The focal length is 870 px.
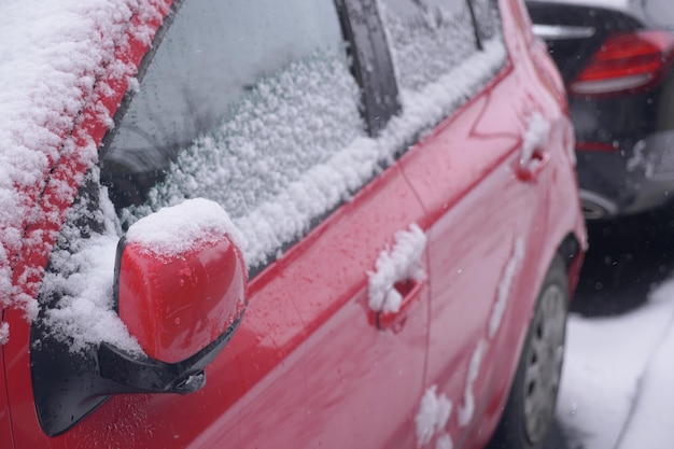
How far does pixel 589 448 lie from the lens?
9.64 feet

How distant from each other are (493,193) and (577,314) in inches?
71.3

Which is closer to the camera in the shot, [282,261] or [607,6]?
[282,261]

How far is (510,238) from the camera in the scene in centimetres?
232

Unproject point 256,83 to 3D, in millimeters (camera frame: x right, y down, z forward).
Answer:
(-145, -254, 1567)

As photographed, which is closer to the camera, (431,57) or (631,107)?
(431,57)

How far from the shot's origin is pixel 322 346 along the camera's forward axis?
153 centimetres

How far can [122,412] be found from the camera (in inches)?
46.1

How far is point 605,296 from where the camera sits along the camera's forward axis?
3.96 meters

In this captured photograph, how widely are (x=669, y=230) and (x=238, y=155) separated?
3.73 metres

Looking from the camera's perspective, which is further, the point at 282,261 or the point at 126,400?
the point at 282,261

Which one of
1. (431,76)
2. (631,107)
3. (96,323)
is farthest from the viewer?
(631,107)

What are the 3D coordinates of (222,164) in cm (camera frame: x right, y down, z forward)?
(-19, -10, 145)

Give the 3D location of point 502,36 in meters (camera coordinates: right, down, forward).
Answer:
(0.52, -0.59, 2.73)

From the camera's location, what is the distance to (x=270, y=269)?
1.48m

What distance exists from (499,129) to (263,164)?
3.22ft

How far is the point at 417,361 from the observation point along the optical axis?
1.85m

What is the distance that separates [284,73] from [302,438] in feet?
2.20

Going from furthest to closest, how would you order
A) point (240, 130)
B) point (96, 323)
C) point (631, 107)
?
point (631, 107)
point (240, 130)
point (96, 323)

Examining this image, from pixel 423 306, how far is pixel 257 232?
518 mm

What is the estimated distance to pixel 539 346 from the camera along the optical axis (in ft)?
9.16

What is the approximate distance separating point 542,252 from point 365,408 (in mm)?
1104

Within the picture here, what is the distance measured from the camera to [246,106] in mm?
1524
